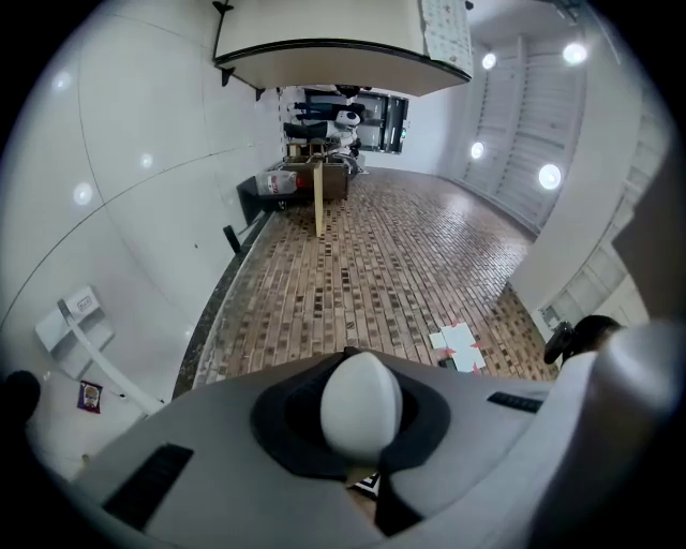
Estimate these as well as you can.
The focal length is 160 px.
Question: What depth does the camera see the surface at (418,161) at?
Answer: It's 465.8 centimetres away.

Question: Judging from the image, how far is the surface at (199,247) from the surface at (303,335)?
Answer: Around 80.4 centimetres, point to point.

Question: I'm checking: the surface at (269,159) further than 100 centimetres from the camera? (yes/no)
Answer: yes

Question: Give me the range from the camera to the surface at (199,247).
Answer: Somewhere near 76.6 centimetres.

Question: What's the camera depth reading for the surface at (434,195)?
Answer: Maybe 282.0 centimetres.

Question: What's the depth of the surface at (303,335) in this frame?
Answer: Estimated at 77.4 centimetres.

